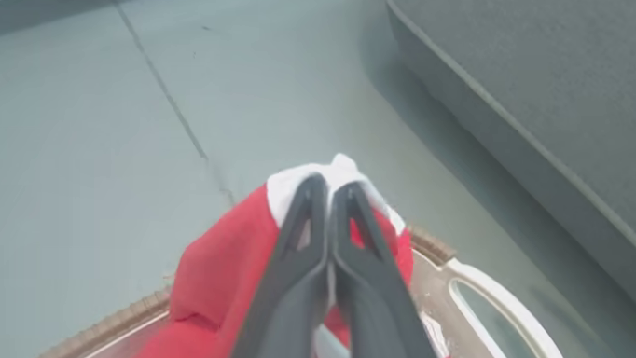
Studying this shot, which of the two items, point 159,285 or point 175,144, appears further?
point 175,144

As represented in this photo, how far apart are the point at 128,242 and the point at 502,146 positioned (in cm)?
36.5

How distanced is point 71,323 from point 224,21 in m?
0.40

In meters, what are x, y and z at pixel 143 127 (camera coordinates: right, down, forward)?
(-0.188, -0.056, 0.498)

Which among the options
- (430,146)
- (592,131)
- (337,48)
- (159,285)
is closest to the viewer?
(592,131)

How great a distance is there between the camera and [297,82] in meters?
0.56

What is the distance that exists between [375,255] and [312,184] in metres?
0.02

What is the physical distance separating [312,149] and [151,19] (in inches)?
11.26

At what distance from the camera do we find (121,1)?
1.966ft

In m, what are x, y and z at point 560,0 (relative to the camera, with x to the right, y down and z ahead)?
(0.174, -0.128, 0.309)

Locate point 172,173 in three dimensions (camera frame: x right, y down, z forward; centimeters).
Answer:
(-14.8, -0.6, 47.3)

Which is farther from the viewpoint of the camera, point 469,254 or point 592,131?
point 469,254

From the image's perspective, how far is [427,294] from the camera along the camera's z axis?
0.29 metres

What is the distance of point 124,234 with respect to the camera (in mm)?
433

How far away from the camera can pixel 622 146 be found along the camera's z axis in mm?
314

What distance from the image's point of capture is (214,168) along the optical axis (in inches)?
18.96

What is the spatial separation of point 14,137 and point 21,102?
0.05 m

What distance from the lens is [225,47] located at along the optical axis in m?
0.58

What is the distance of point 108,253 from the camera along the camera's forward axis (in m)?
0.42

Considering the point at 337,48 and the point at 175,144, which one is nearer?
the point at 175,144

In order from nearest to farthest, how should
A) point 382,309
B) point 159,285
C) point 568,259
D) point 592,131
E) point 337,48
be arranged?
point 382,309 < point 592,131 < point 159,285 < point 568,259 < point 337,48

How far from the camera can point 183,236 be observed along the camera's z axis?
438 millimetres

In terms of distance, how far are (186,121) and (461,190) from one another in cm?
31.5
